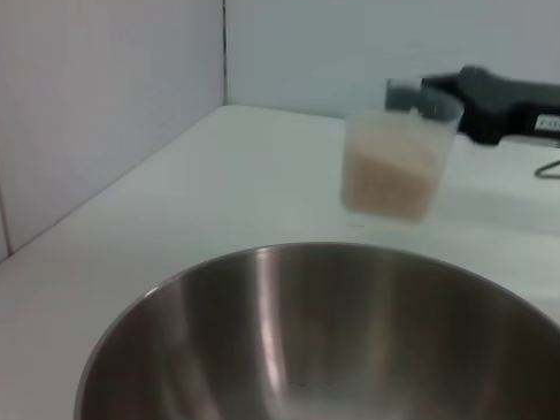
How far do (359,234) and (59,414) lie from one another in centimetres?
28.8

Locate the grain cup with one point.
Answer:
(394, 161)

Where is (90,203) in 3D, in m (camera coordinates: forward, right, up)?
(0.635, -0.171, 0.006)

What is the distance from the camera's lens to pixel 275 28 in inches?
32.59

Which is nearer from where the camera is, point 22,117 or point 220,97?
point 22,117

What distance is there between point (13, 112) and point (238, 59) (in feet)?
1.255

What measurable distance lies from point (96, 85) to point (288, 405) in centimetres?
35.4

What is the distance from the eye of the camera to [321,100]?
0.851 metres

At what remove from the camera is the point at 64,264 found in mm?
544

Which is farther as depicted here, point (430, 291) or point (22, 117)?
point (22, 117)

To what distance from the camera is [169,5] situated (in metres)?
0.711

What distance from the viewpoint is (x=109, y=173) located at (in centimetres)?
66.3

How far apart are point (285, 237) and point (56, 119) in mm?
211

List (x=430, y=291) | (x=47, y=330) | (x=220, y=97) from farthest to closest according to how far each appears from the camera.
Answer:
1. (x=220, y=97)
2. (x=47, y=330)
3. (x=430, y=291)

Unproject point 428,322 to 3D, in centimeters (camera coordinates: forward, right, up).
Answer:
(38.4, 8.1, -6.2)

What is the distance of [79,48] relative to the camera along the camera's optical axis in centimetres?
58.5

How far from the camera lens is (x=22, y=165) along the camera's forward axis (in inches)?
21.45

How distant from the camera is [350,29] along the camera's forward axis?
80.2cm
